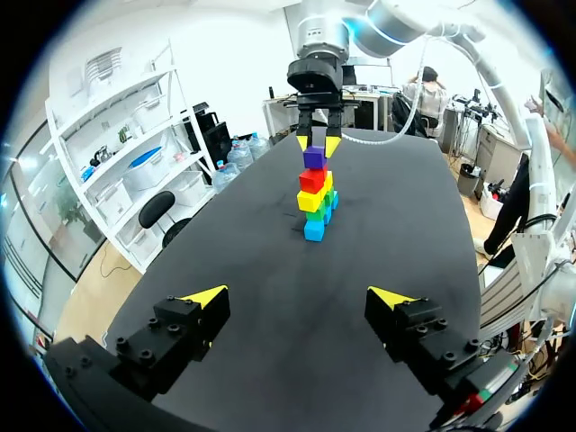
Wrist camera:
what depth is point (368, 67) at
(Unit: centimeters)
202.8

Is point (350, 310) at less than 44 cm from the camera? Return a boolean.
True

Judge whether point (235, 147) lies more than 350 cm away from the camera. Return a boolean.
False

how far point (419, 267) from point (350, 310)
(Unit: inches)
5.7

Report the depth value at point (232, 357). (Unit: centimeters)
21.4

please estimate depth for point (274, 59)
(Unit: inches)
94.3

